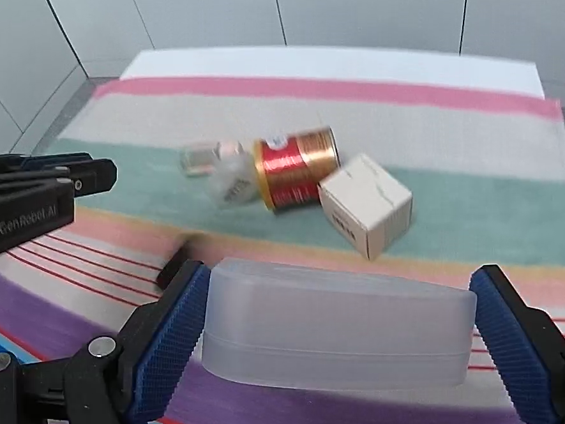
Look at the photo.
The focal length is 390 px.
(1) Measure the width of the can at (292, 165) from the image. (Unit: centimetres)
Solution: Measured across, the can at (292, 165) comes to 6.1 centimetres.
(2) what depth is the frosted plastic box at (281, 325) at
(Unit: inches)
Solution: In camera coordinates, the frosted plastic box at (281, 325) has a depth of 3.6 inches.
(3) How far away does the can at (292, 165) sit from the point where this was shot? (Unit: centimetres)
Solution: The distance between the lens and the can at (292, 165) is 28.8 centimetres.
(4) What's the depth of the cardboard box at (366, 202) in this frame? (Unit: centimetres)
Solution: Relative to the camera, the cardboard box at (366, 202) sits at a depth of 26.1 centimetres.
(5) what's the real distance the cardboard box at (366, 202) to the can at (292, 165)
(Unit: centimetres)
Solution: Measured point to point, the cardboard box at (366, 202) and the can at (292, 165) are 6.4 centimetres apart.
